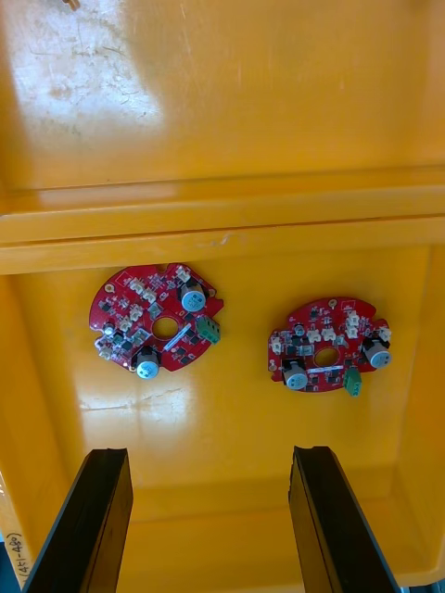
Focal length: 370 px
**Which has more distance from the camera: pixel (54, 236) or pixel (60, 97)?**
Pixel (60, 97)

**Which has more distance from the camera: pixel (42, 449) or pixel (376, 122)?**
Pixel (42, 449)

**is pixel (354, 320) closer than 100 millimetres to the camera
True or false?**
False

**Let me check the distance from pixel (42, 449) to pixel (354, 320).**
262 millimetres

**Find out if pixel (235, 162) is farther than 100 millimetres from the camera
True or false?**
True

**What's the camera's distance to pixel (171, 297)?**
254 millimetres

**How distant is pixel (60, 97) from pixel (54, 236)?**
95 millimetres

